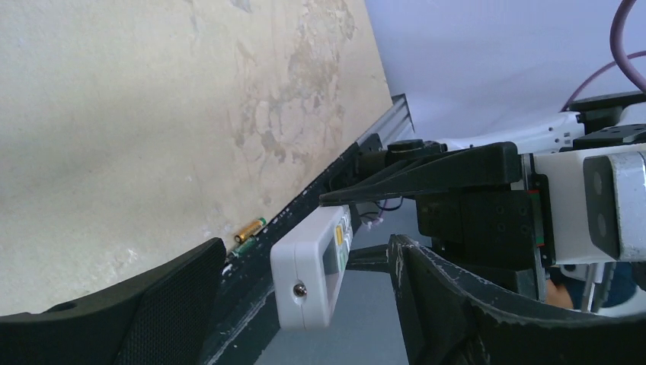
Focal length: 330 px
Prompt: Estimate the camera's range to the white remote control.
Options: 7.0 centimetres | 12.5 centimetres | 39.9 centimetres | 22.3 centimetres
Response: 12.5 centimetres

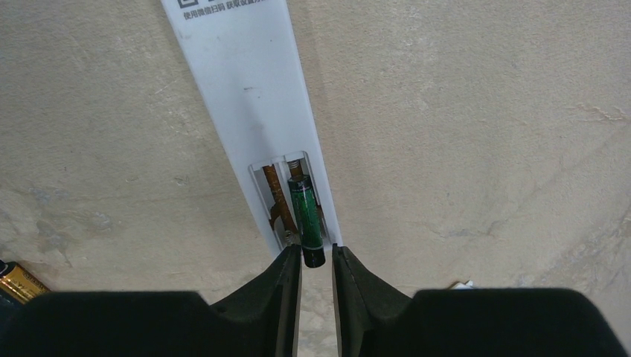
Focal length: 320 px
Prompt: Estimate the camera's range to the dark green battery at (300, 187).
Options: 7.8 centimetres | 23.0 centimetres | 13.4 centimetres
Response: 13.4 centimetres

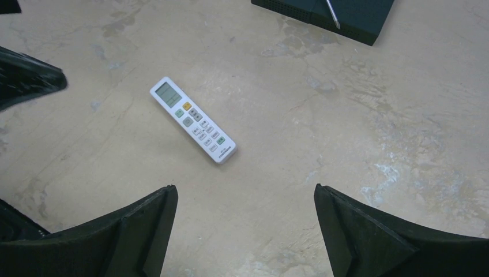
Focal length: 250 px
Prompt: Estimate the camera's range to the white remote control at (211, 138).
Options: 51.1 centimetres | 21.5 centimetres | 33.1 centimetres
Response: 33.1 centimetres

